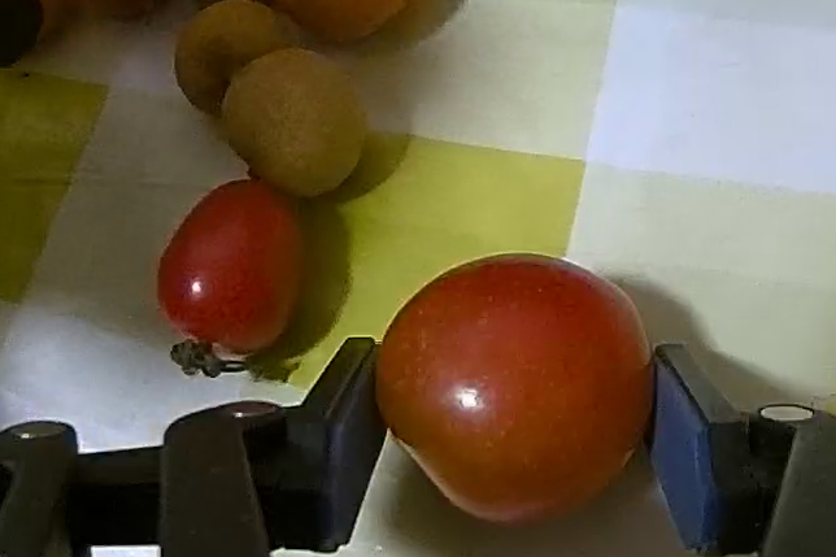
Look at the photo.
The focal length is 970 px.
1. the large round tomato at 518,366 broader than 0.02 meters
yes
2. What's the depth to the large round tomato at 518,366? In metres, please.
about 0.120 meters
